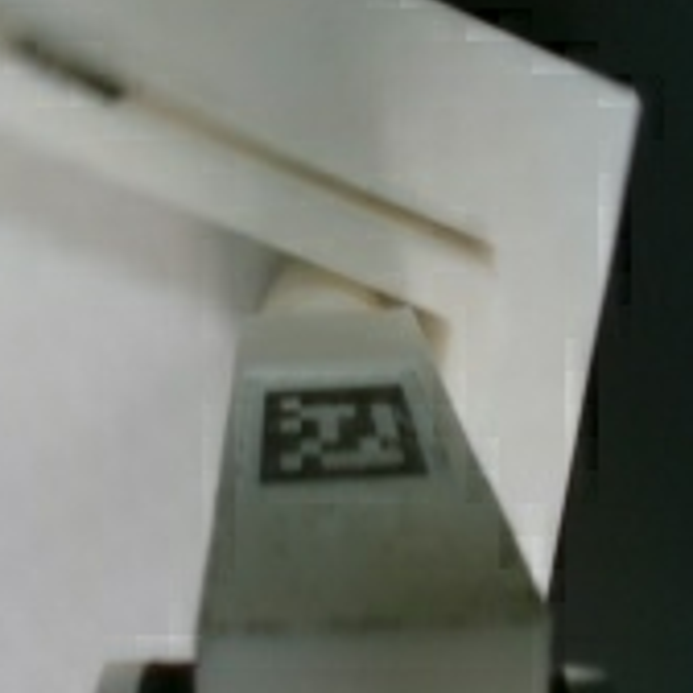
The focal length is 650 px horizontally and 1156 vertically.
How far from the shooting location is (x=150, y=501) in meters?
0.148

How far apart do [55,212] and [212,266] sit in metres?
0.035

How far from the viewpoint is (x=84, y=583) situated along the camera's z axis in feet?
0.492

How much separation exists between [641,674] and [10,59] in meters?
0.156

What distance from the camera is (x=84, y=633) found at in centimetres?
15.1

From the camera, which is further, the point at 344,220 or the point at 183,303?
the point at 183,303

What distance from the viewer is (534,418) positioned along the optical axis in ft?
0.402

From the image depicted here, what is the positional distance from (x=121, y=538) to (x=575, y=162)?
0.107m

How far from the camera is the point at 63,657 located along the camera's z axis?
0.499ft

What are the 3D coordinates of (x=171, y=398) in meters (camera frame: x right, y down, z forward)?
(-0.040, 0.007, 0.145)

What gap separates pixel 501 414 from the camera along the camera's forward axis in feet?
0.402

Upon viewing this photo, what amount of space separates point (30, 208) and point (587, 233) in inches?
4.45

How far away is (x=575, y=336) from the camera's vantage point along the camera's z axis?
121 mm

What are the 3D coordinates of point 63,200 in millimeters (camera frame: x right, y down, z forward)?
(-61, -18, 139)

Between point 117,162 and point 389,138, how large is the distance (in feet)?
0.157

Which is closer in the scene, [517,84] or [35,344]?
[517,84]

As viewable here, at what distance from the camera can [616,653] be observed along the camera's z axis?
0.525ft

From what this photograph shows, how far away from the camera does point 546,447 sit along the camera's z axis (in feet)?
0.405

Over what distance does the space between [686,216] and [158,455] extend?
0.120 metres

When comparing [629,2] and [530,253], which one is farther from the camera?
[629,2]

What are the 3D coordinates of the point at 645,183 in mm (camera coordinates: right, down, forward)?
(64, -20, 145)
